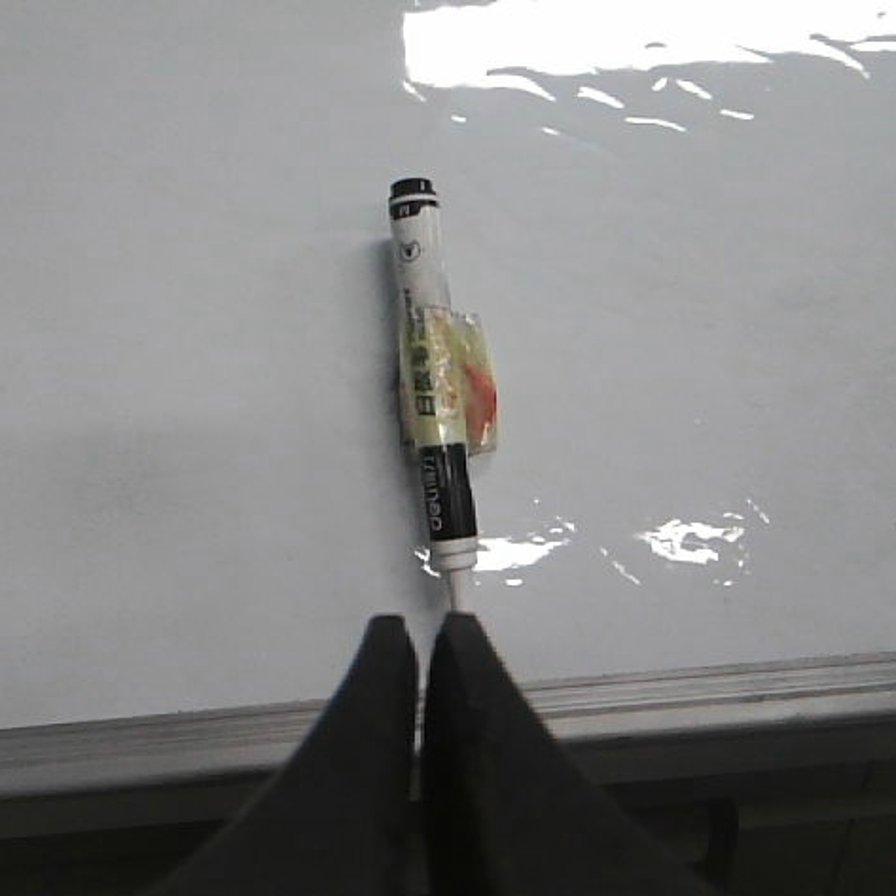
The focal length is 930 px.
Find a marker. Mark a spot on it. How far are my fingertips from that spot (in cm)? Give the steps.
Where the fingertips would meet: at (418, 682), depth ~ 11.6 cm
Marker: at (427, 360), depth ~ 27.0 cm
Ahead = object depth - fingertip depth = 27.0 - 11.6 = 15.4 cm
Right of the fingertips ~ 0.2 cm
Down from the fingertips ~ -4.9 cm
Total distance = sqrt(ahead**2 + right**2 + down**2) = sqrt(15.4**2 + 0.2**2 + (-4.9)**2) = 16.2 cm
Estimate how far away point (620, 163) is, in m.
0.307
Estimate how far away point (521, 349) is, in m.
0.298
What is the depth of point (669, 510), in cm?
29.6
